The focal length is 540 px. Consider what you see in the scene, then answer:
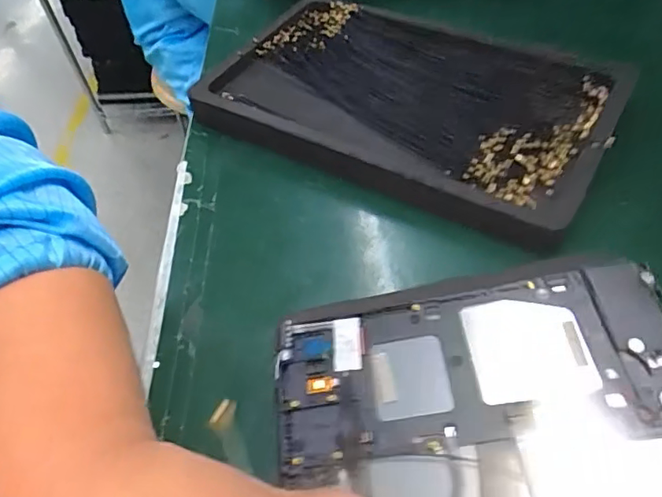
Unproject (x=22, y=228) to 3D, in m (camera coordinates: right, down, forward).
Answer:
(-0.109, -0.007, 0.189)

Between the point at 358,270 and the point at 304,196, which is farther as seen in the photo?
the point at 304,196

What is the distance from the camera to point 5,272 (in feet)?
0.589

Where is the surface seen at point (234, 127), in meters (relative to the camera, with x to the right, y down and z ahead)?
(-0.061, -0.078, 0.346)

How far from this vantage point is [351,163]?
0.313 meters

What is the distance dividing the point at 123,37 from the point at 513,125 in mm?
1311

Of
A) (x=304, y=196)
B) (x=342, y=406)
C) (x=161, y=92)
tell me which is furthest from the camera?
(x=161, y=92)

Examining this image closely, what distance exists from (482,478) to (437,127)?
211mm

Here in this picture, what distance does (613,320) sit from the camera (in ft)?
0.676

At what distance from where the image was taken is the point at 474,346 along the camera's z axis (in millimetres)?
213

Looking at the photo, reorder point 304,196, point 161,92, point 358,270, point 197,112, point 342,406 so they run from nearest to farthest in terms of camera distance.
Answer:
1. point 342,406
2. point 358,270
3. point 304,196
4. point 197,112
5. point 161,92

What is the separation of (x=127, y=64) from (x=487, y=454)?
58.55 inches

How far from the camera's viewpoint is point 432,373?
0.688 ft

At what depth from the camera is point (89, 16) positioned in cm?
135.9

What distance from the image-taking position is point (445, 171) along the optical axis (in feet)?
1.015

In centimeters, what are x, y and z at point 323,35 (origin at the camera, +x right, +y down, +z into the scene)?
(-0.6, -15.9, 40.5)

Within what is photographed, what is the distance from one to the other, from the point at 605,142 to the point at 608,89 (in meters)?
0.060

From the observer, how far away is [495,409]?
0.197 meters

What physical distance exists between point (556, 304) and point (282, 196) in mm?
167

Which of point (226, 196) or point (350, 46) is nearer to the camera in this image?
point (226, 196)

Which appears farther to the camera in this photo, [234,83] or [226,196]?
[234,83]

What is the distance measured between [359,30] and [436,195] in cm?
17.1

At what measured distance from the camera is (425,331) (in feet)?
0.726
